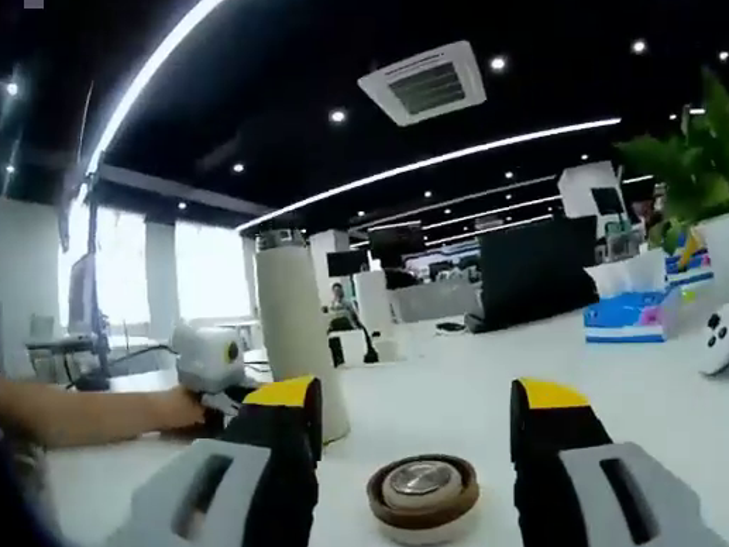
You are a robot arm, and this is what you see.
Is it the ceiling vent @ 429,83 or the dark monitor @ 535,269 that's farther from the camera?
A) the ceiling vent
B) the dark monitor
A
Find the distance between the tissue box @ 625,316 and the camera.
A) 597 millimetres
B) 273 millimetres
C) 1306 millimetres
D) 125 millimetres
B
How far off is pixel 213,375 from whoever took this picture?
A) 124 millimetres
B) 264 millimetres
B
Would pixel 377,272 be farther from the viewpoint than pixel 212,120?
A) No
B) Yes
A
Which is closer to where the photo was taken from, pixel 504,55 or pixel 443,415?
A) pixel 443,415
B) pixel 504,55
A
